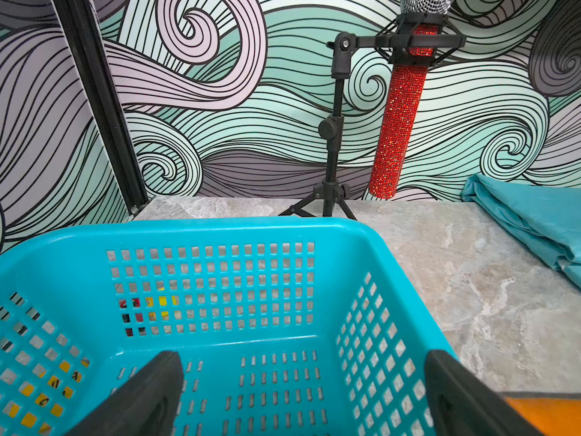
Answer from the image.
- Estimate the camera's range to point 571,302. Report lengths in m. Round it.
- 0.28 m
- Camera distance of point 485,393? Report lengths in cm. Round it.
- 7 cm
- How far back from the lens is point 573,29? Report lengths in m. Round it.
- 0.38 m
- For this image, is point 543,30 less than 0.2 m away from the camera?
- No
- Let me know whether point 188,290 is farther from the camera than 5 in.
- Yes
